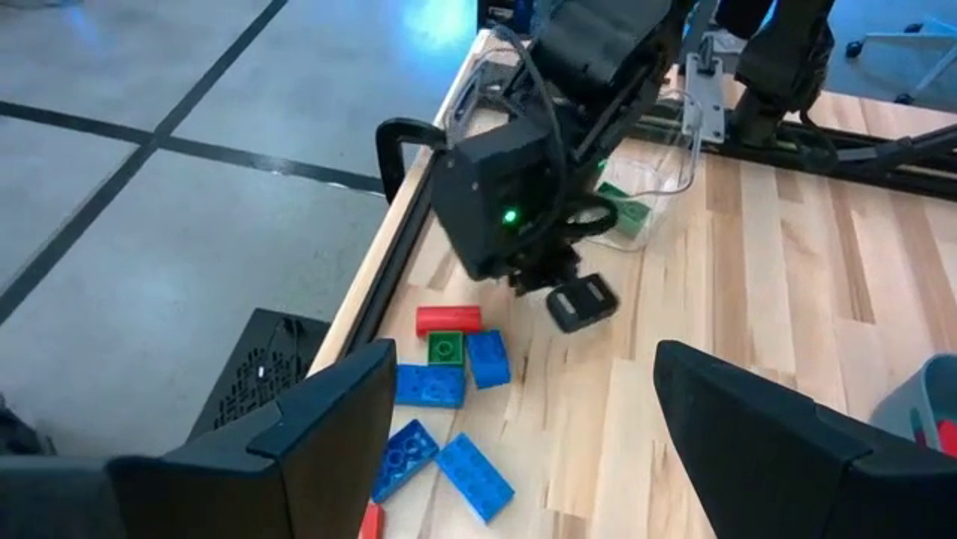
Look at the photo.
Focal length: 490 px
[request] Which side should the gripper move toward to increase its distance from the green block at (446, 354)?
[reply] right
[request] Is the red block at (437, 319) within reach for the gripper fingertips if they can only go 34 in in a straight line?
[reply] Yes.
